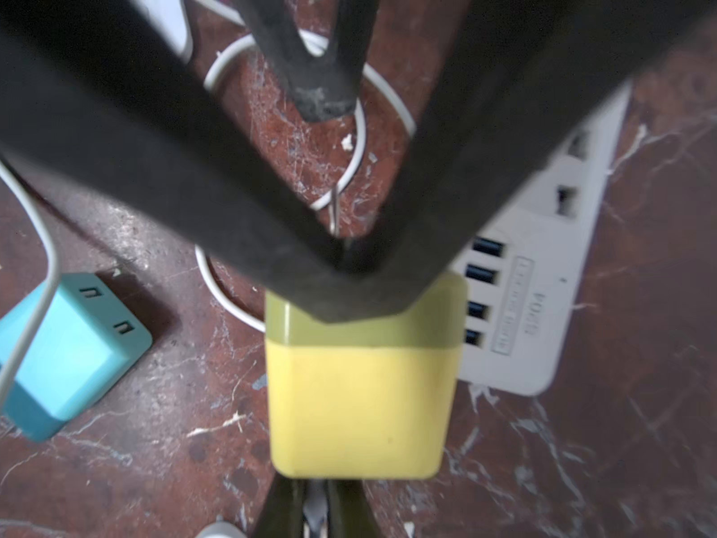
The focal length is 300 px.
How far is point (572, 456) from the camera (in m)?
0.147
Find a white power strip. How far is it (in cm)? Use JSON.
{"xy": [522, 260], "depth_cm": 10.9}
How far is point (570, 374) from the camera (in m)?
0.145
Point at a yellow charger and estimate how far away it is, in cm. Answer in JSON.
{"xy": [360, 379], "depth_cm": 6.0}
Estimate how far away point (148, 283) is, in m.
0.132
